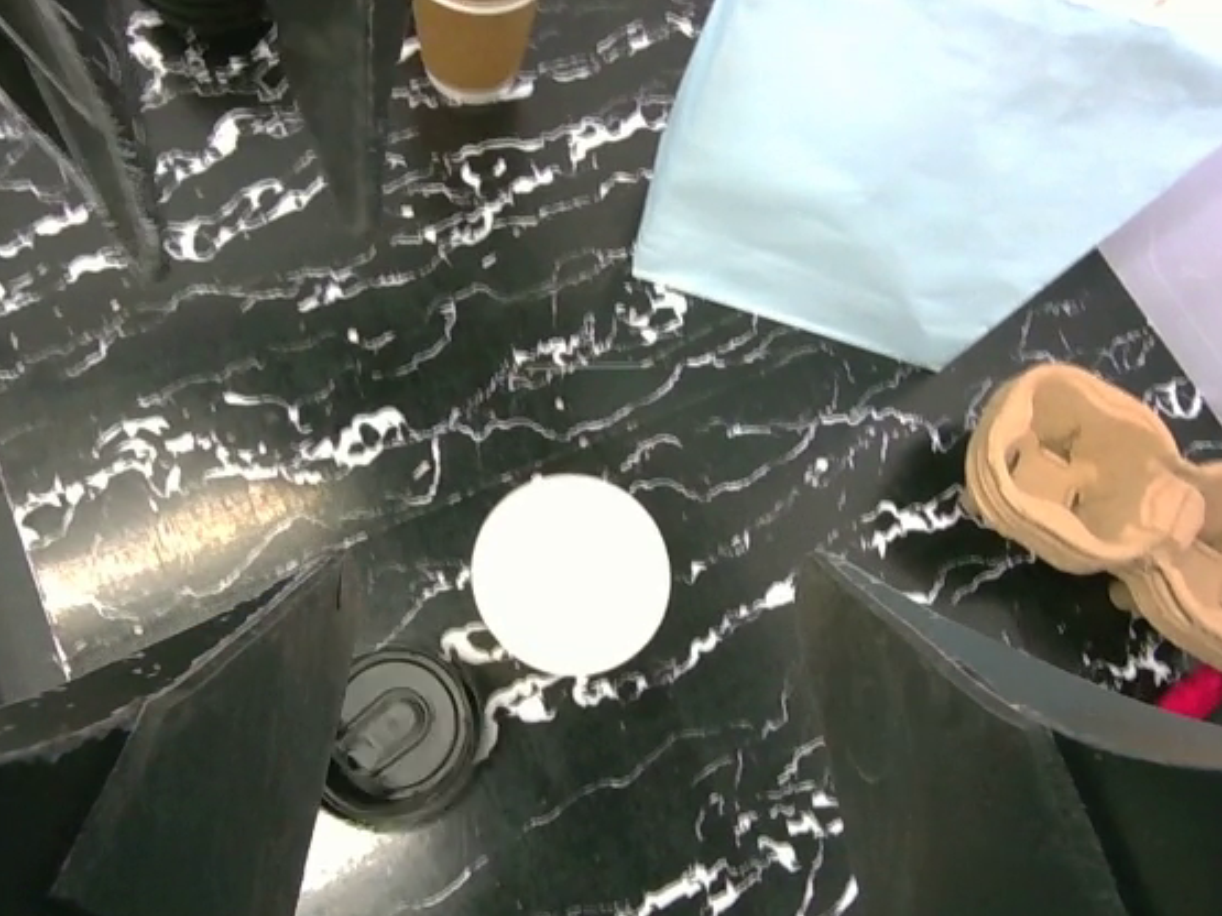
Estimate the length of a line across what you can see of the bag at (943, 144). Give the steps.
Physical span ≈ 24.4 cm
Endpoints: (661, 144), (1220, 144)
Span in the image = 1220 - 661 = 559 px
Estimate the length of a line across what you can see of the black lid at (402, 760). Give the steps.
Physical span ≈ 8.4 cm
Endpoints: (389, 824), (425, 654)
Span in the image = √((425 - 389)² + (824 - 654)²) = 174 px
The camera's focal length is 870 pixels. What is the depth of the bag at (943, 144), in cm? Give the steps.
Depth = focal length × physical span / span in the image = 870 × 24.4 / 559 = 38.0 cm
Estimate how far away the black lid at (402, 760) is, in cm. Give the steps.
Depth = focal length × physical span / span in the image = 870 × 8.4 / 174 = 42.0 cm
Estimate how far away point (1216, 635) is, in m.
0.456
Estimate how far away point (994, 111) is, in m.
0.352
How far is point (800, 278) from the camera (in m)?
0.503
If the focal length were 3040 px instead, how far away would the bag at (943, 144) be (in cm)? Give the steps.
Depth = focal length × physical span / span in the image = 3040 × 24.4 / 559 = 132.7 cm
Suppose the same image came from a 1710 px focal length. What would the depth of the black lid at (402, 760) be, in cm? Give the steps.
Depth = focal length × physical span / span in the image = 1710 × 8.4 / 174 = 82.6 cm
